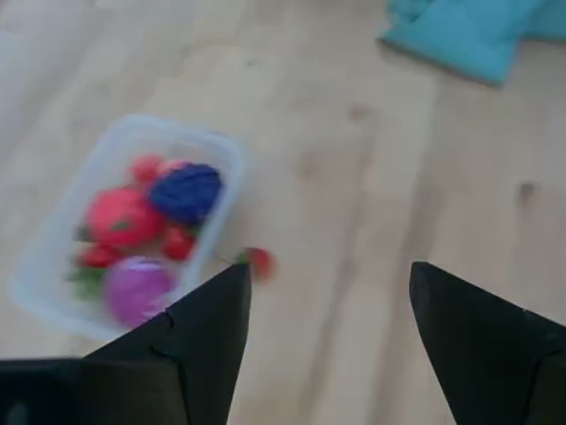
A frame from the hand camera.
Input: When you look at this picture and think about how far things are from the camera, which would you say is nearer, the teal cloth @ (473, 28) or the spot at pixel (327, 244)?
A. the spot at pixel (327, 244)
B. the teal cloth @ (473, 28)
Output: A
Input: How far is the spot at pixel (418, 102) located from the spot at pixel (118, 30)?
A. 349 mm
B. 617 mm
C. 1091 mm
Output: A
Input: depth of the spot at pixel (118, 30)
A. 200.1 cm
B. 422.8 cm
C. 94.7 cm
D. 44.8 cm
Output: D
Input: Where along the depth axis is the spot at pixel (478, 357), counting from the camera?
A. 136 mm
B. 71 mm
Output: B
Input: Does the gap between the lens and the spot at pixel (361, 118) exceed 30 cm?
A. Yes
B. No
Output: A
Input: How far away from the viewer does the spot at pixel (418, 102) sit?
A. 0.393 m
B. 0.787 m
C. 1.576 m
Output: A
